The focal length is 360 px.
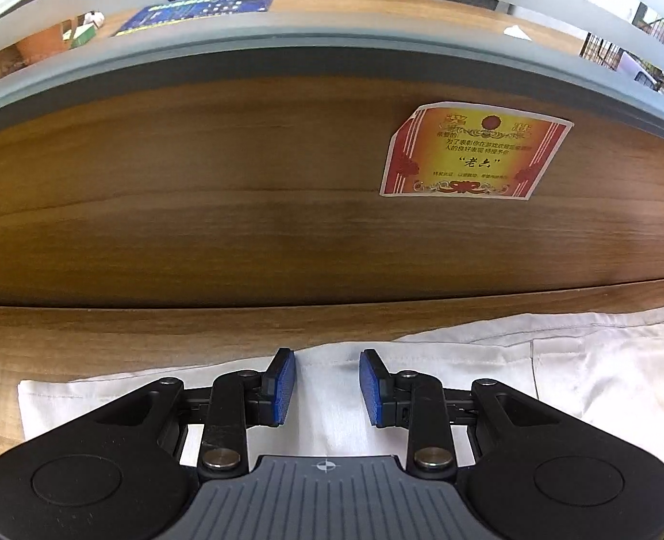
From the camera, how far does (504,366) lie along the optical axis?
17.3 centimetres

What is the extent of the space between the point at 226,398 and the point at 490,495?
0.068m

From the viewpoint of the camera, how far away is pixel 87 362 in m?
0.164

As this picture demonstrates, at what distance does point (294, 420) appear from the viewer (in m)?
0.150

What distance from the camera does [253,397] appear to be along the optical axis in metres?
0.101

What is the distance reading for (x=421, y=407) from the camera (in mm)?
87

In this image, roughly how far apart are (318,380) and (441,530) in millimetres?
119

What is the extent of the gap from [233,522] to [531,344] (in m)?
0.186

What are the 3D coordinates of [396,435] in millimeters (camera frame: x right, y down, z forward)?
(29, 74, 150)

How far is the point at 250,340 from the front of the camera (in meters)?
0.177

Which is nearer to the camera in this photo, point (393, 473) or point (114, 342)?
point (393, 473)

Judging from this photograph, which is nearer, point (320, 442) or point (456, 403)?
point (456, 403)

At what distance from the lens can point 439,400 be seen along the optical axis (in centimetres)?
9.0

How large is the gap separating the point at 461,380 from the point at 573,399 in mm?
75

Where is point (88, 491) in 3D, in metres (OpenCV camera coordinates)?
(-0.044, 0.039, 0.045)

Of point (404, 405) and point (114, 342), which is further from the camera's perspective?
point (114, 342)

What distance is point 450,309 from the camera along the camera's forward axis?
7.57 inches

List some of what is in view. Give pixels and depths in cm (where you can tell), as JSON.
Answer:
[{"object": "white garment", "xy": [584, 369], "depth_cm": 17.2}, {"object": "wooden back panel", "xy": [176, 191]}]
